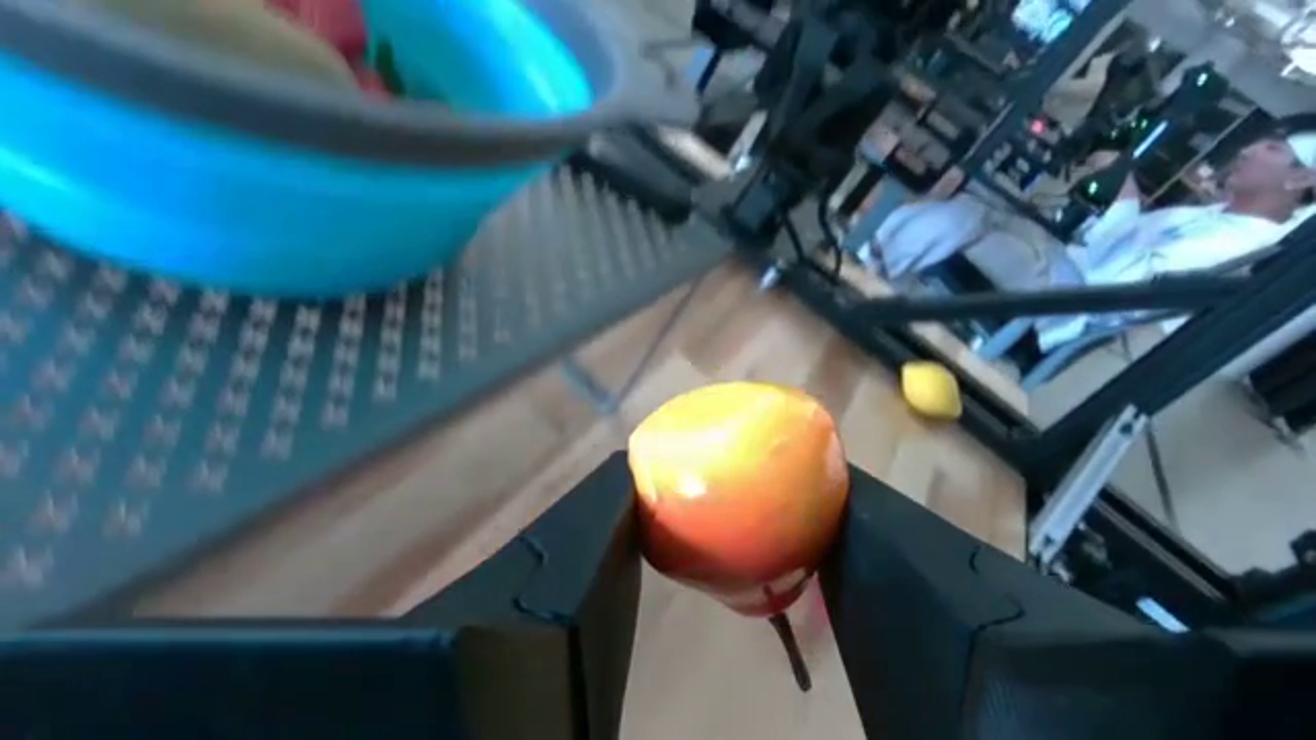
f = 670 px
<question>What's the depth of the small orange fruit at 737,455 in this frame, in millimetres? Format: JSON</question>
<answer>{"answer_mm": 85}</answer>
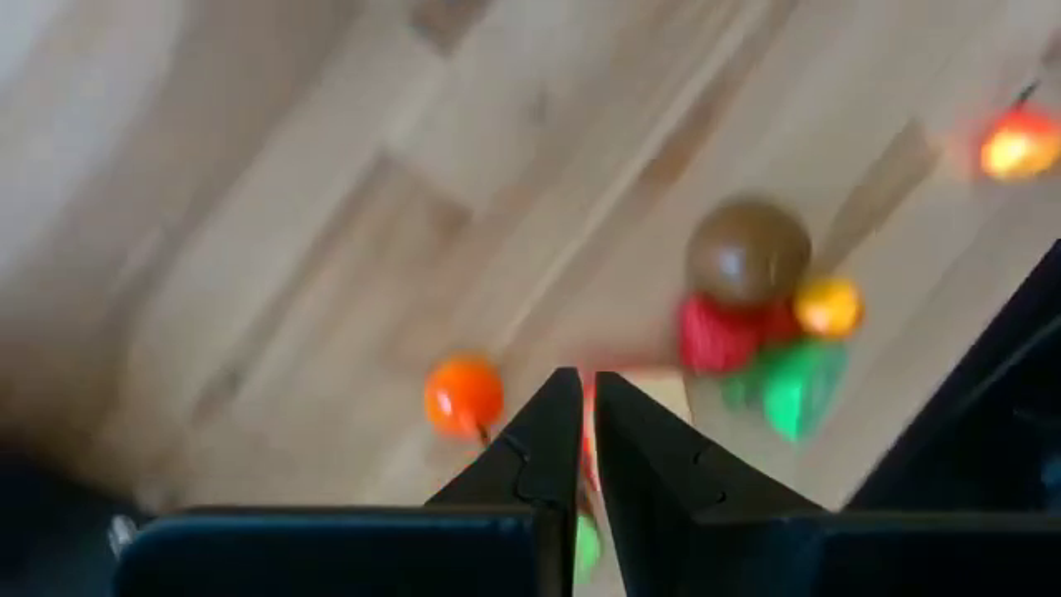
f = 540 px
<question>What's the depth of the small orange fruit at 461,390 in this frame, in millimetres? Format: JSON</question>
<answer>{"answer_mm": 211}</answer>
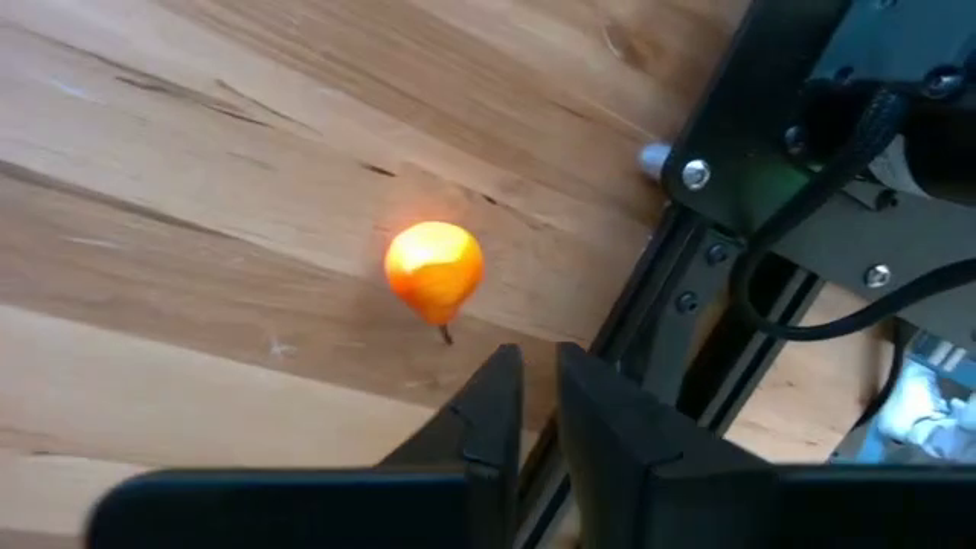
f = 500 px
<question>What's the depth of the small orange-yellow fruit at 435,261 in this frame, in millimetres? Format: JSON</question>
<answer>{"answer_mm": 151}</answer>
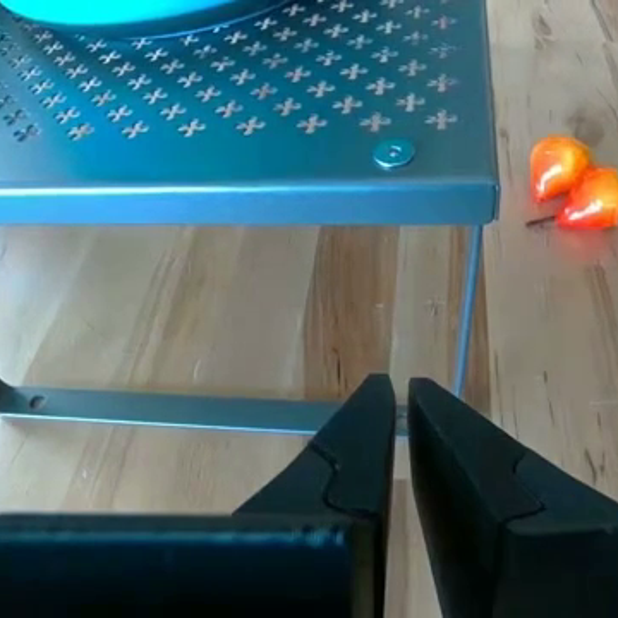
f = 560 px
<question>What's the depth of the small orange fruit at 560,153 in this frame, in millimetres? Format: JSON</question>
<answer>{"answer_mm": 288}</answer>
